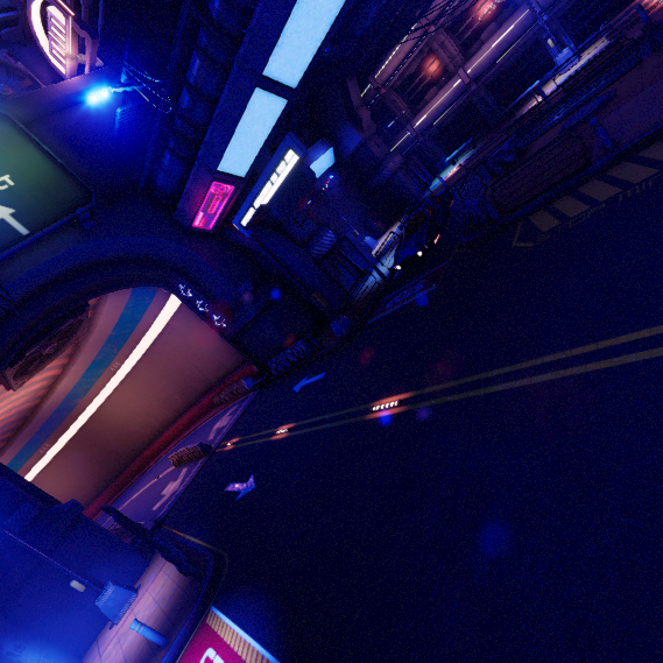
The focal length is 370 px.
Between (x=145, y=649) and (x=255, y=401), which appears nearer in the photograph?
(x=145, y=649)

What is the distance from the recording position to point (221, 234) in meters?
22.1

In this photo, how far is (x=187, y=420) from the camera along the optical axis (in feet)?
114

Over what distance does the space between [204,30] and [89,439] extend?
39404 mm

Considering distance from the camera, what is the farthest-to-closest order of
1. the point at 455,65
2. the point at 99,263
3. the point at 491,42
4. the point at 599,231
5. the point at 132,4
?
1. the point at 455,65
2. the point at 491,42
3. the point at 99,263
4. the point at 132,4
5. the point at 599,231

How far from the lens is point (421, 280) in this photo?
1607 cm

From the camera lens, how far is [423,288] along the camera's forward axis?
15.1 metres

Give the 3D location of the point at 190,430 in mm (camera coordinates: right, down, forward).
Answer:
(-12920, 9103, 33382)

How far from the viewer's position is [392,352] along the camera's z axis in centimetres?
1271

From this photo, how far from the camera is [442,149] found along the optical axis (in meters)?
32.1

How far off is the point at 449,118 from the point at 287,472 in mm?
30178

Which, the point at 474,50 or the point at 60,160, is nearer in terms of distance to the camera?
the point at 60,160

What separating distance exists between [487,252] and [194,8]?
1263cm

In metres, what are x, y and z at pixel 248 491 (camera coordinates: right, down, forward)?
(-2.99, 5.76, 13.09)

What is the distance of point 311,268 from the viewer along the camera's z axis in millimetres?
21563

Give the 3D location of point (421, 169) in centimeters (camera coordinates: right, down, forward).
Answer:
(751, -1357, 3225)

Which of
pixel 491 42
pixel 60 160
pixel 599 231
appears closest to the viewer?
pixel 599 231

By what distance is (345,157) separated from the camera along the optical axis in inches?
1241

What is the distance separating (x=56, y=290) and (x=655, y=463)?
2307 cm

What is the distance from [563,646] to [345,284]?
19928 mm

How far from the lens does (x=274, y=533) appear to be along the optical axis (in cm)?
967

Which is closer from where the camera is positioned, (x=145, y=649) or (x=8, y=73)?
(x=145, y=649)

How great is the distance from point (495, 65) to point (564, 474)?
30.1 metres
